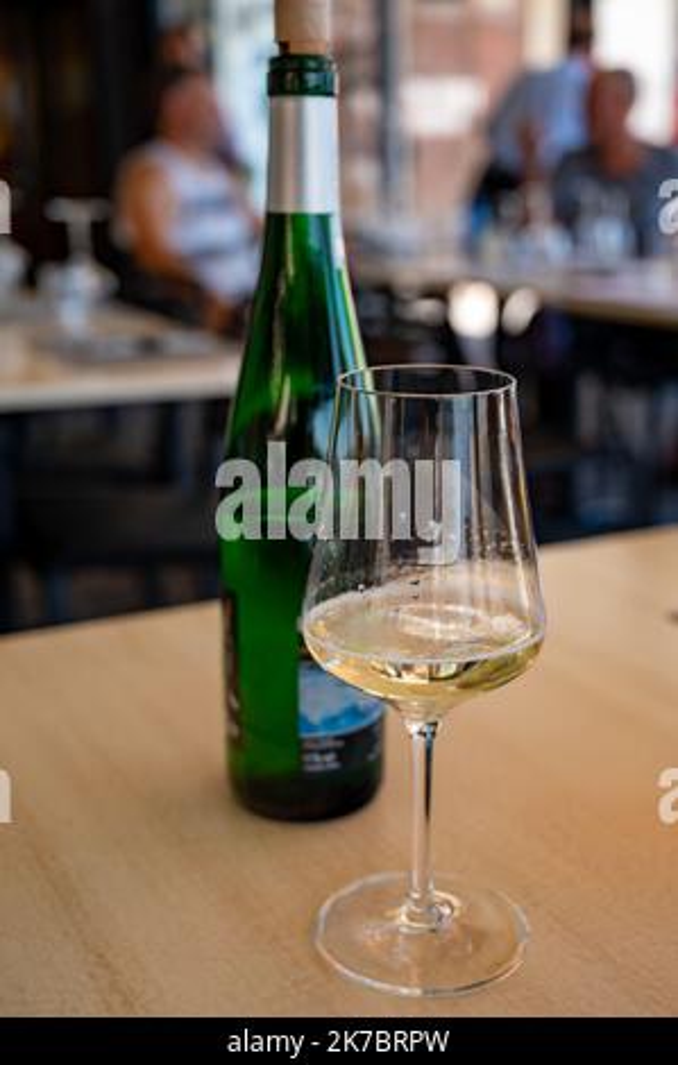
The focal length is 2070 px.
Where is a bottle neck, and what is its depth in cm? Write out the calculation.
Position in the image: (302, 139)
Endpoints: (300, 57), (304, 214)
Size in the image = √((304 − 300)² + (214 − 57)²) = 157 px
Real size ≈ 6.3 cm
Distance = focal length × real size ÷ size in the image = 2070 × 6.3 ÷ 157 = 83.1 cm
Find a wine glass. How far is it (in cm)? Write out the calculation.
Position in the image: (422, 635)
Endpoints: (422, 993), (427, 368)
Size in the image = √((427 − 422)² + (993 − 368)²) = 625 px
Real size ≈ 23.0 cm
Distance = focal length × real size ÷ size in the image = 2070 × 23.0 ÷ 625 = 76.2 cm
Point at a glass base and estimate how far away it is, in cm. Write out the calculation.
Position in the image: (416, 943)
Endpoints: (316, 932), (524, 943)
Size in the image = √((524 − 316)² + (943 − 932)²) = 208 px
Real size ≈ 8.0 cm
Distance = focal length × real size ÷ size in the image = 2070 × 8.0 ÷ 208 = 79.6 cm
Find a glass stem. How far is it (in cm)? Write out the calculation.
Position in the image: (422, 828)
Endpoints: (420, 721), (420, 927)
Size in the image = 927 − 721 = 206 px
Real size ≈ 7.9 cm
Distance = focal length × real size ÷ size in the image = 2070 × 7.9 ÷ 206 = 79.4 cm
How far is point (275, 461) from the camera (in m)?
0.97
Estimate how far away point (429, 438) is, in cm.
73.6
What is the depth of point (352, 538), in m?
0.76
